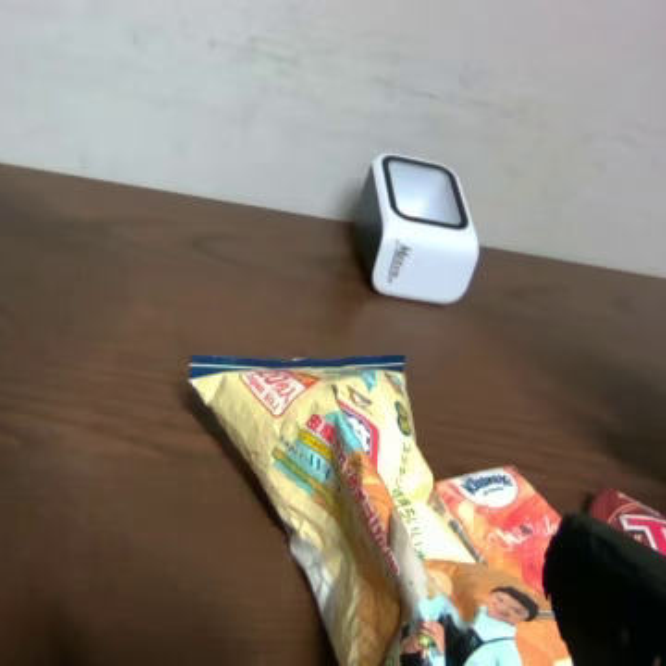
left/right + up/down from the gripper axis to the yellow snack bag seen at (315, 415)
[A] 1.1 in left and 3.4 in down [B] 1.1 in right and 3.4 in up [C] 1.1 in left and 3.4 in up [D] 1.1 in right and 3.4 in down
D
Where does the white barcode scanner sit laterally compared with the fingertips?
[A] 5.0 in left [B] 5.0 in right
B
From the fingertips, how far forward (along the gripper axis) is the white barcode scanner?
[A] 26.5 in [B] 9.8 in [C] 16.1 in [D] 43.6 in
C
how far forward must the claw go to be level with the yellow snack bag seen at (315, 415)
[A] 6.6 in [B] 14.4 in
A
